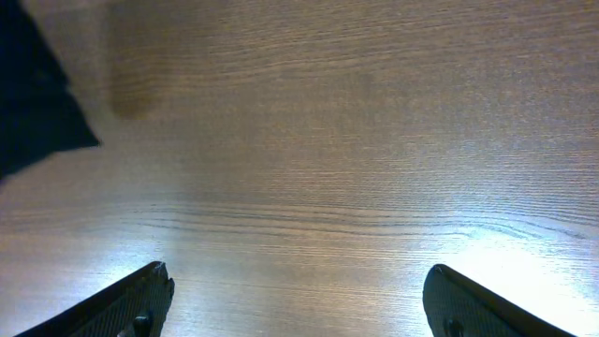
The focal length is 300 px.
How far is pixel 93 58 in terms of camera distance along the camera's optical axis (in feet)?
1.18

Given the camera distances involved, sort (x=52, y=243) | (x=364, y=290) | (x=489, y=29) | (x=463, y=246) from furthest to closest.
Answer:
1. (x=52, y=243)
2. (x=364, y=290)
3. (x=463, y=246)
4. (x=489, y=29)

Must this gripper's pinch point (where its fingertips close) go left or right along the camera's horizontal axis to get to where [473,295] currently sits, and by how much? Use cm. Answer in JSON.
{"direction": "right", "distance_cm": 4.2}

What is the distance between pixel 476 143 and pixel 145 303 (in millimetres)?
303

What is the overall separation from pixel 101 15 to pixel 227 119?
193 millimetres

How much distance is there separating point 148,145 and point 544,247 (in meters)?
0.44

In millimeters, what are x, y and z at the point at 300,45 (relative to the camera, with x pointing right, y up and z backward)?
(4, 124, -307)

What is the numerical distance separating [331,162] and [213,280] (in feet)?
0.70

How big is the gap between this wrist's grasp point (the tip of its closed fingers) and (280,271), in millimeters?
279

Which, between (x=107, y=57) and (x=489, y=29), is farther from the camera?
(x=107, y=57)

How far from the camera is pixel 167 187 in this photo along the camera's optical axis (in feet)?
1.22

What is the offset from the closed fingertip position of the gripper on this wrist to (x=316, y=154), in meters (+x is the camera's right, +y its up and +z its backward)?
(0.021, 0.048, -0.230)

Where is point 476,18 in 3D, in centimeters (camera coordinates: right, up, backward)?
(16.2, 13.4, -27.0)

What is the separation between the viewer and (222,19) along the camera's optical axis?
1.048ft

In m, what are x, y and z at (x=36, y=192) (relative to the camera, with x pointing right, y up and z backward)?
(-0.363, -0.035, -0.418)

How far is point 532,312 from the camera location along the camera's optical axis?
1.007 ft

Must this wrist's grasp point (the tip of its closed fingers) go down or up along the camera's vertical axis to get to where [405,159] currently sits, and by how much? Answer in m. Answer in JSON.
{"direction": "up", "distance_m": 0.043}

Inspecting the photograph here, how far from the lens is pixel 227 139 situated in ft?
1.12

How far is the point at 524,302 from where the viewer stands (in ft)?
1.01

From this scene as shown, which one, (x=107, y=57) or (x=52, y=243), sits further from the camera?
(x=52, y=243)

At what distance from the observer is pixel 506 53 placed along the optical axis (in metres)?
0.27

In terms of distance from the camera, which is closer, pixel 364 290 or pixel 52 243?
pixel 364 290

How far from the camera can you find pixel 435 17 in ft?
0.91

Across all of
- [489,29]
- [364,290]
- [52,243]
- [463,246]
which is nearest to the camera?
[489,29]

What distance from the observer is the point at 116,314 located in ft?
0.22

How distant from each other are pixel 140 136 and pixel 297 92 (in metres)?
0.20
